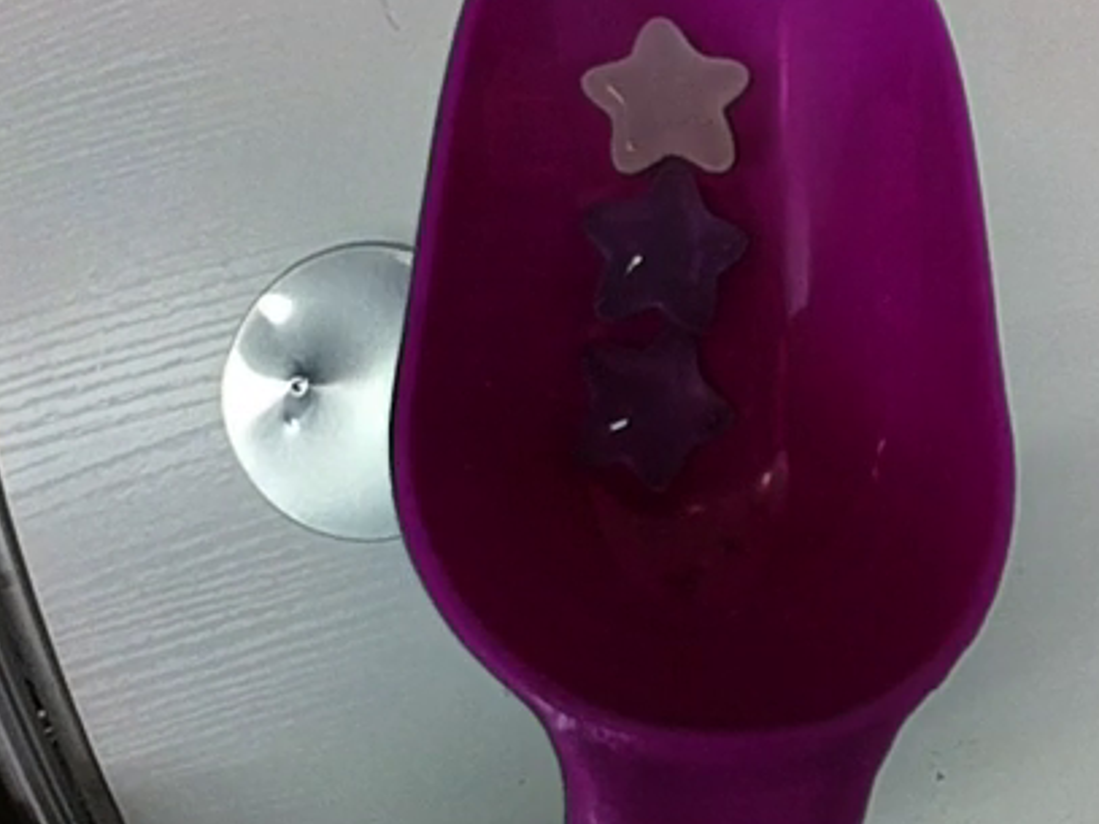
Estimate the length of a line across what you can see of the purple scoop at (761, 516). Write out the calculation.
True size ≈ 5.3 cm
Edges: (400, 516), (1011, 516)
Size in pixels = 1011 - 400 = 611 px
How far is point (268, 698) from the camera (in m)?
0.268
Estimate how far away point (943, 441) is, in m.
0.090
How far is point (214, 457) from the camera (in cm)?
25.0
